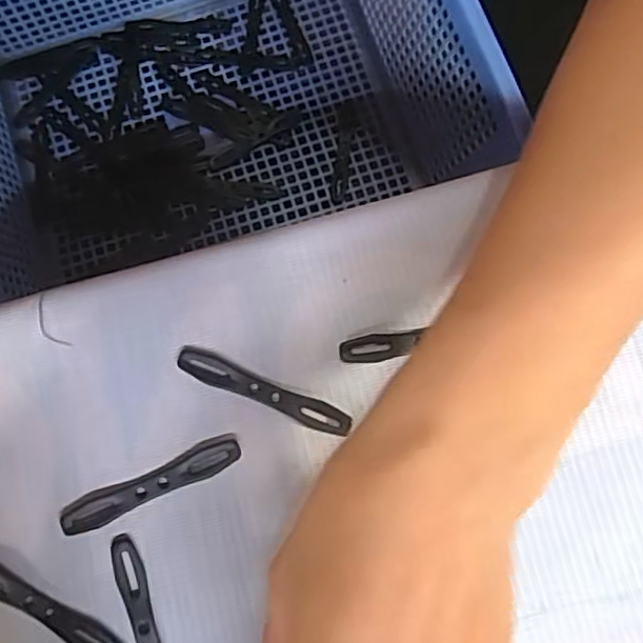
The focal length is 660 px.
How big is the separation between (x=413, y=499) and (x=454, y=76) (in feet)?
0.873

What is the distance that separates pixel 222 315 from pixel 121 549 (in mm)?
93

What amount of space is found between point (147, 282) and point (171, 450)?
6.5cm

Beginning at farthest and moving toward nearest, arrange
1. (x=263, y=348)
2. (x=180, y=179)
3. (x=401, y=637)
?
(x=180, y=179) > (x=263, y=348) > (x=401, y=637)

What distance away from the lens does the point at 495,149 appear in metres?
0.353

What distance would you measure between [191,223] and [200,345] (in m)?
0.181

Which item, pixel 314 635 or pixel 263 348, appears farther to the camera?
pixel 263 348

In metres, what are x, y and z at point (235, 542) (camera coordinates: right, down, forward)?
(-0.033, 0.080, 0.254)

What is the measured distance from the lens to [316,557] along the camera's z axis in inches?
7.59

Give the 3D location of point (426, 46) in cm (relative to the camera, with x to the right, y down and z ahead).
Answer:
(6.0, -16.3, 38.4)

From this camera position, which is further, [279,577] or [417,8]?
[417,8]

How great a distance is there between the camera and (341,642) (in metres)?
0.181

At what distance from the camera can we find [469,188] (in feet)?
0.897

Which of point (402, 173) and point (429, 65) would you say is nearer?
point (429, 65)

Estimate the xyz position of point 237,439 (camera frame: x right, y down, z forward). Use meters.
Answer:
(-0.033, 0.043, 0.256)

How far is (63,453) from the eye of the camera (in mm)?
247

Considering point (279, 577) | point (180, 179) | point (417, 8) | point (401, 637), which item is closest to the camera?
point (401, 637)

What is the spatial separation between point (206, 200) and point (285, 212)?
5.2 centimetres

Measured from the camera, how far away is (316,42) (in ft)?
1.436

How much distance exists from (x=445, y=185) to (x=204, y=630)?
19.3cm

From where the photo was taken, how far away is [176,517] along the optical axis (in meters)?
0.251

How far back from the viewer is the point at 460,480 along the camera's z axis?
0.617ft

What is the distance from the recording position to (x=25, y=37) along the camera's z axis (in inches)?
16.04
